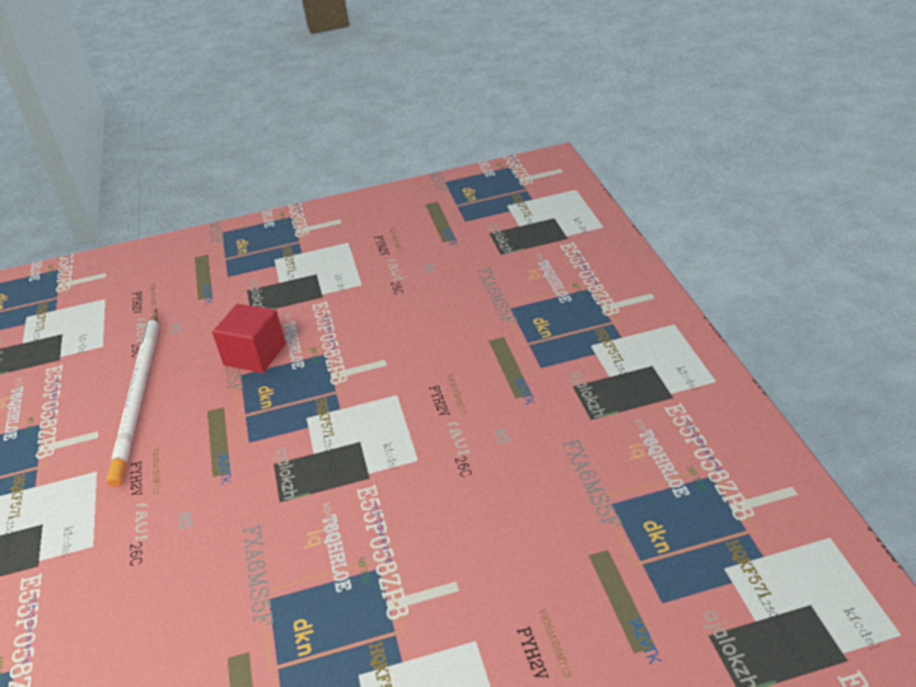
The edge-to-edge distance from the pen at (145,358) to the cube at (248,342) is 1.7 inches.
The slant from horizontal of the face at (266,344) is 90 degrees.
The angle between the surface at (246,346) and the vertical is 0 degrees.
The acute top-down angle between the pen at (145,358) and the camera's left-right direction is 85 degrees.
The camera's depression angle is 39 degrees.
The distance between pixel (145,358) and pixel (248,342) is 2.8 inches.
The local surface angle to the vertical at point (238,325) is 90 degrees.
